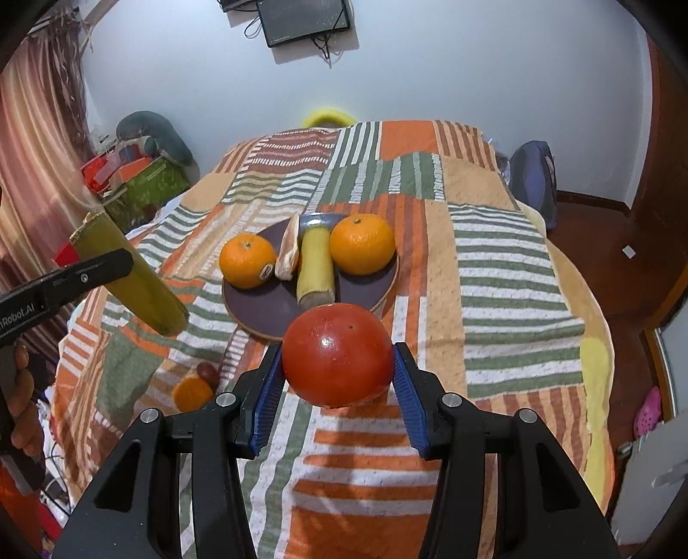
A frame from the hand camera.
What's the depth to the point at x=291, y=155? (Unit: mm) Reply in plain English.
It's 533 millimetres away.

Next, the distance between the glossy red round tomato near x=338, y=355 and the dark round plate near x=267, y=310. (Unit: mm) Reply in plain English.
Somewhere around 182 millimetres.

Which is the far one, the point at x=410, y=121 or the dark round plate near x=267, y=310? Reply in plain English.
That would be the point at x=410, y=121.

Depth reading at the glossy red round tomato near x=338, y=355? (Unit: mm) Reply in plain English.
Close to 96 millimetres.

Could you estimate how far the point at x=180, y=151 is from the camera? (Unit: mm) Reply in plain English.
Roughly 1260 millimetres.

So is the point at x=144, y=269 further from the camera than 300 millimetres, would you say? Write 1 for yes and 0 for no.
0

